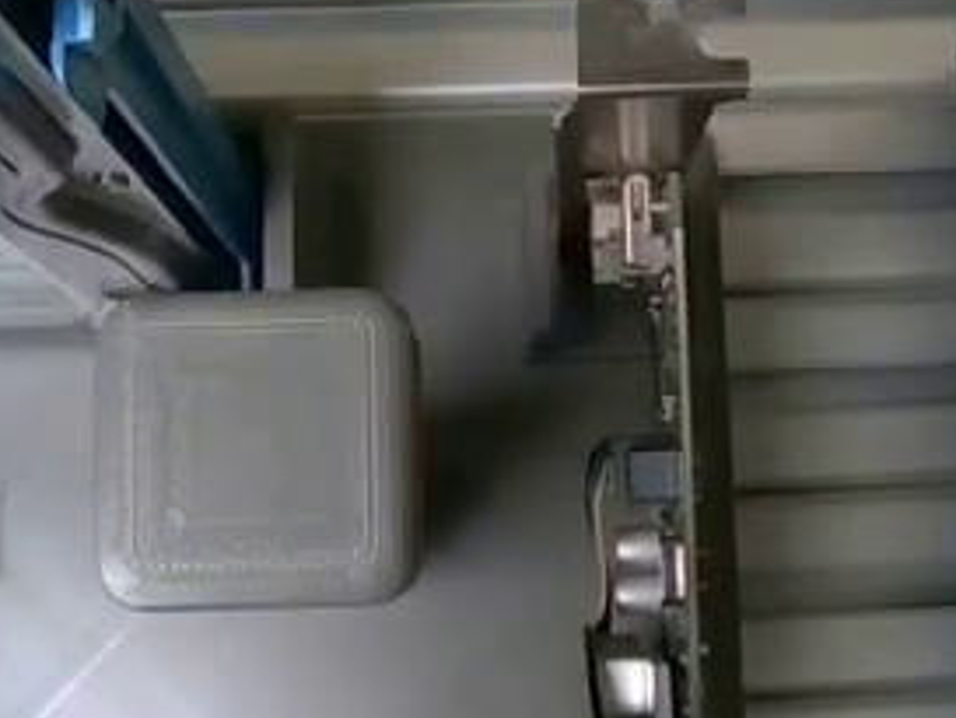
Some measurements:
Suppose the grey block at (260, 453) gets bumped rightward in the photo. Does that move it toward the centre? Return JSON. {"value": "yes"}
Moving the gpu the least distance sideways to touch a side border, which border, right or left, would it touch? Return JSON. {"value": "right"}
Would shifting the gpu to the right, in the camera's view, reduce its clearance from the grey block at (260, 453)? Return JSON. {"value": "no"}
